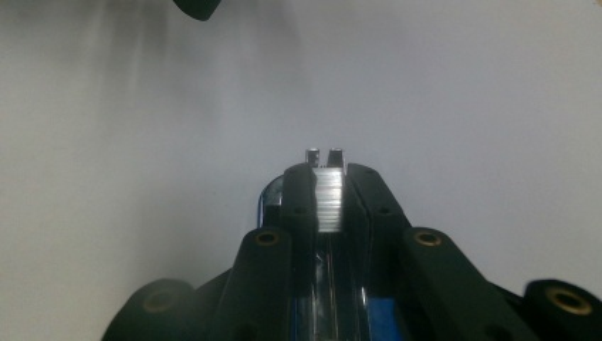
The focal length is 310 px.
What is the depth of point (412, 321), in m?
0.062
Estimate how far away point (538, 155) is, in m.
0.166
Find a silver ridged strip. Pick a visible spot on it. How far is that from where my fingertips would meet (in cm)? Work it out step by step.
Where the fingertips would meet: at (324, 188), depth ~ 11.2 cm
Silver ridged strip: at (327, 203), depth ~ 9.2 cm
Forward = object depth - fingertip depth = 9.2 - 11.2 = -2.0 cm
Right of the fingertips ~ -0.1 cm
Down from the fingertips ~ 0.3 cm
Distance = sqrt(forward**2 + right**2 + down**2) = sqrt((-2.0)**2 + (-0.1)**2 + 0.3**2) = 2.0 cm
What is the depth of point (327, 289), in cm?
8.4
